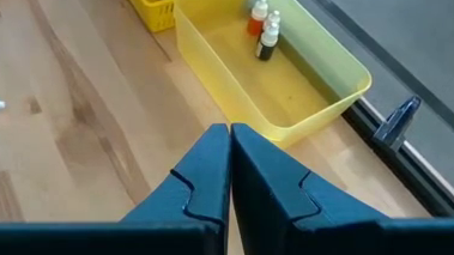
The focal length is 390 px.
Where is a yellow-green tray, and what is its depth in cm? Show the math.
Pixel: (280, 80)
Endpoints: (214, 101), (306, 10)
Span in pixels = √((306 − 214)² + (101 − 10)²) = 129 px
Actual span ≈ 14.0 cm
Depth = focal length × actual span / span in pixels = 390 × 14.0 / 129 = 42.3 cm
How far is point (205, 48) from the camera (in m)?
0.372
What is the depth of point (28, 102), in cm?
37.6
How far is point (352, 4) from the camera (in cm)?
190.1
